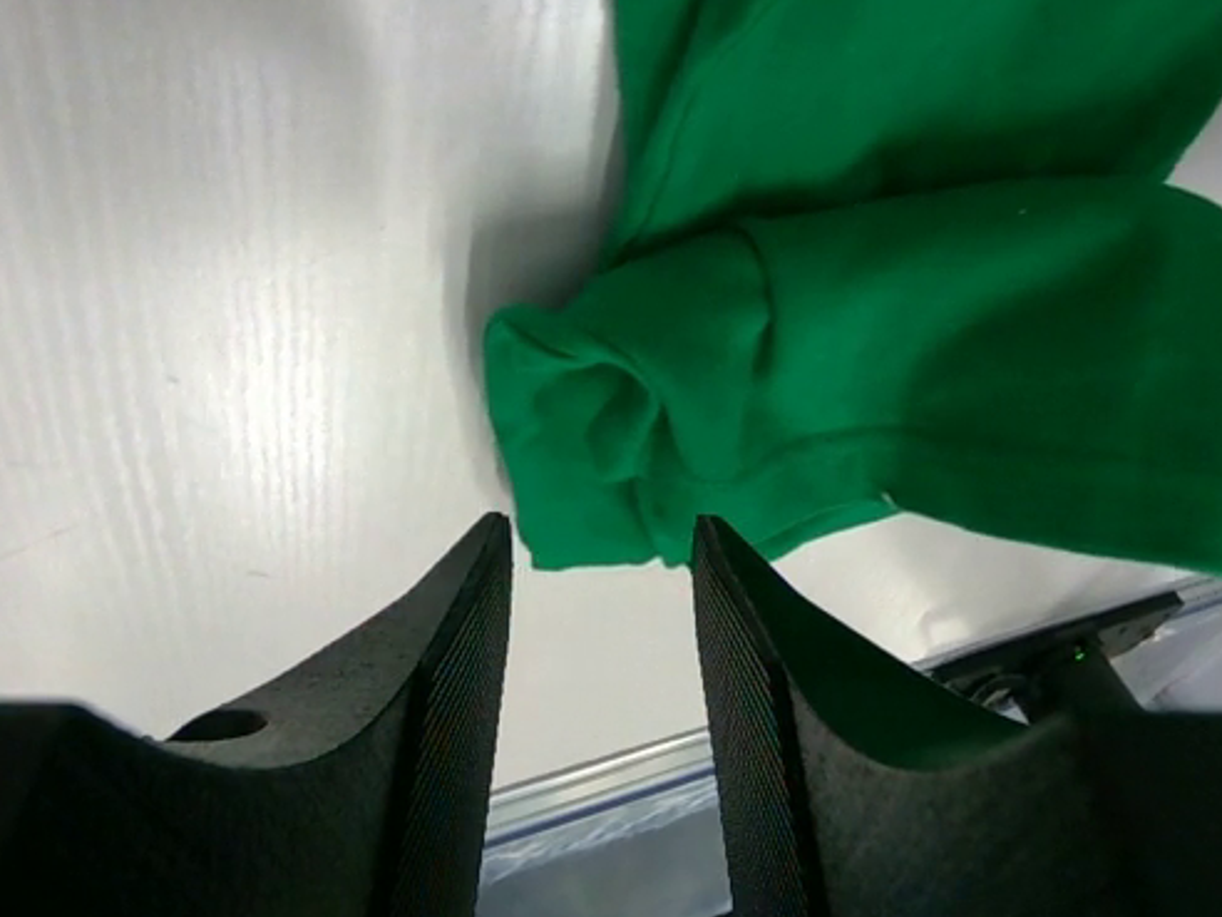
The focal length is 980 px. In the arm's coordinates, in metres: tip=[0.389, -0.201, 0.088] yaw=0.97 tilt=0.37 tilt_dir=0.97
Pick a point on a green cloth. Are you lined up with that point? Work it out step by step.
Green cloth: at (930, 41)
Spot straight below the gripper: (464, 232)
Offset right in the image ~ 0.086 m
Offset up in the image ~ 0.034 m
Image right, in the arm's axes = (cos(yaw), sin(yaw)) = (cos(0.97), sin(0.97)) = (0.565, 0.825)
Image up, in the arm's axes = (-sin(yaw), cos(yaw)) = (-0.825, 0.565)
Move = offset right * image right + offset up * image up = 0.086 * (0.565, 0.825) + 0.034 * (-0.825, 0.565) = (0.021, 0.090) m
New position = tip + move = (0.389, -0.201) + (0.021, 0.090) = (0.410, -0.111) m
Length of the move = sqrt(0.021**2 + 0.090**2) = 0.092 m
Lined up (within 0.02 m)? 0.092 >= 0.02, so no
